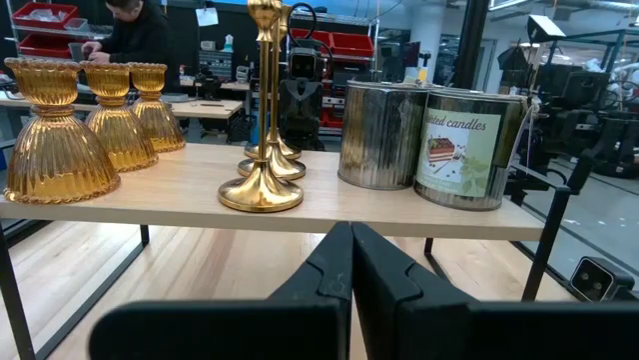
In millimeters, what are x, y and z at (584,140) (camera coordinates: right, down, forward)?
(541, -88, 658)

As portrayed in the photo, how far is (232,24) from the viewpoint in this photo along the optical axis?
4.547 metres

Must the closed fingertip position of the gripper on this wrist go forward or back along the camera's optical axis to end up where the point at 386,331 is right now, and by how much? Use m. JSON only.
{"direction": "back", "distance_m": 0.044}

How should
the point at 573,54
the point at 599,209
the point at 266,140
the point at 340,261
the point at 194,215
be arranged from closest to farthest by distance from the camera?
the point at 340,261
the point at 194,215
the point at 266,140
the point at 599,209
the point at 573,54

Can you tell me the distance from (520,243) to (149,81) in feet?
1.932

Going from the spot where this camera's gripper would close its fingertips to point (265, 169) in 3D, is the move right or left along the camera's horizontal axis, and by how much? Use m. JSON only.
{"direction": "left", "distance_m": 0.054}

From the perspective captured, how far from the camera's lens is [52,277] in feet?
1.183

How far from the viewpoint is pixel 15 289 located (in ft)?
0.784

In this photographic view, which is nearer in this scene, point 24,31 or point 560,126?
point 560,126

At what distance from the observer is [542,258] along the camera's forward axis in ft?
0.830

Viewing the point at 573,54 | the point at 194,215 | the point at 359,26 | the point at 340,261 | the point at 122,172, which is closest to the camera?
the point at 340,261

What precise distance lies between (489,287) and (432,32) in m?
4.318

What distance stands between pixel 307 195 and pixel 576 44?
5.077 m

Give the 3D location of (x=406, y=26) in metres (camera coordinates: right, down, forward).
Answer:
(1.166, -2.155, 4.427)

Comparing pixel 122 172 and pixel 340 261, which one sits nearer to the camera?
pixel 340 261

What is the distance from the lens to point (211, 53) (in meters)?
4.492

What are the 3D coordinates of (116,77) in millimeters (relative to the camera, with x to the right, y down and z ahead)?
(-180, -92, 280)

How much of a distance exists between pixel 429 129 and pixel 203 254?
0.326m

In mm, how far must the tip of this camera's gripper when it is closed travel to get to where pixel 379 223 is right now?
128

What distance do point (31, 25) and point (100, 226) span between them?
5.251 m

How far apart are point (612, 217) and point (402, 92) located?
334.2 cm

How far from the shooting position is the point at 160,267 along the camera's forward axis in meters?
0.394

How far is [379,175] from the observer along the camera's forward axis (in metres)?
0.294

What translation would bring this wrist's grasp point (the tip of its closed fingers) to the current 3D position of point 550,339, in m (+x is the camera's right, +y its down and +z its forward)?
(0.016, -0.001, -0.074)

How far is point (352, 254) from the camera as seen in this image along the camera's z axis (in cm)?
8.5

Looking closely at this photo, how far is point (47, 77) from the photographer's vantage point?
0.691 feet

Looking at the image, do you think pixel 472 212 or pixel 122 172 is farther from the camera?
pixel 122 172
